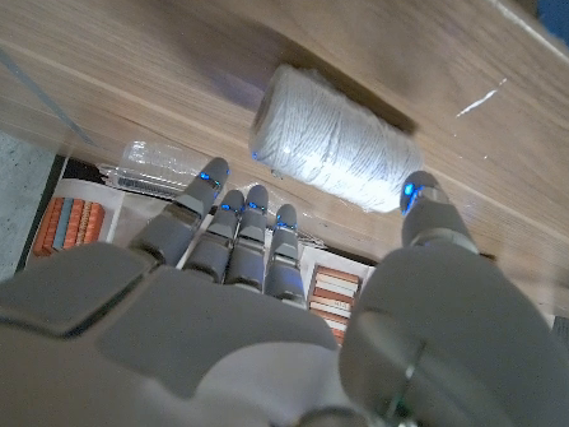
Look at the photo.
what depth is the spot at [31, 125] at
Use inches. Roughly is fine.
Depth: 19 in.
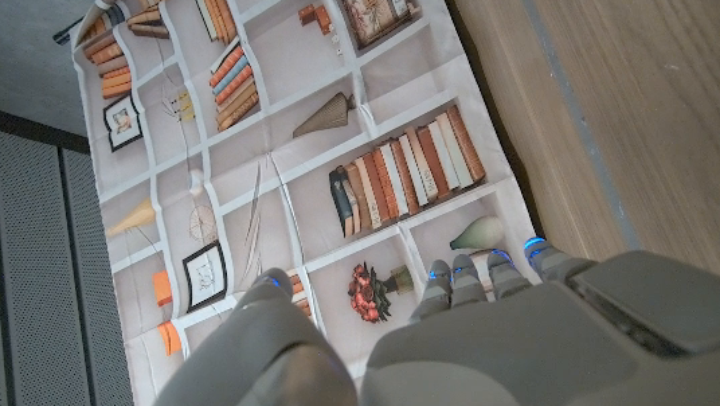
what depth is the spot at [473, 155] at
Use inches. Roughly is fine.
Depth: 19 in.
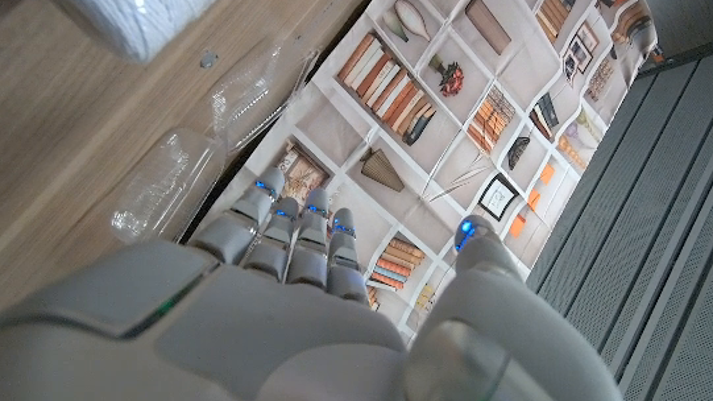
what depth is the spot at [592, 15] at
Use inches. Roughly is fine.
Depth: 38 in.
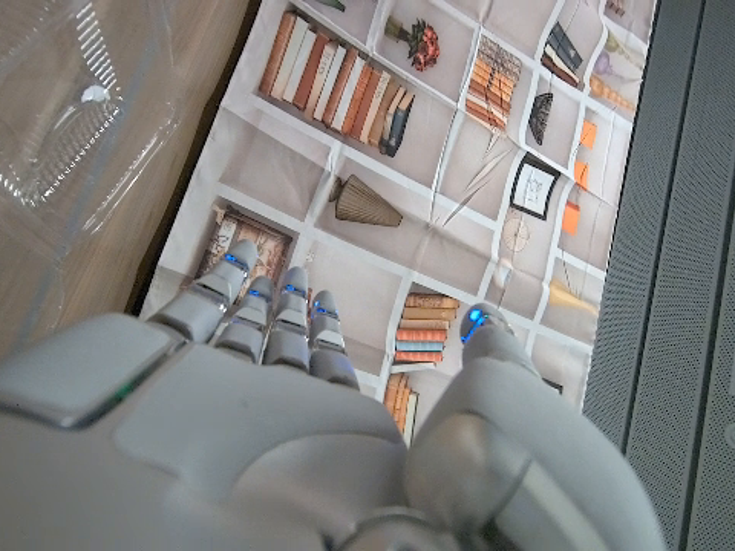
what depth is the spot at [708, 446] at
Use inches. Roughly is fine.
Depth: 41 in.
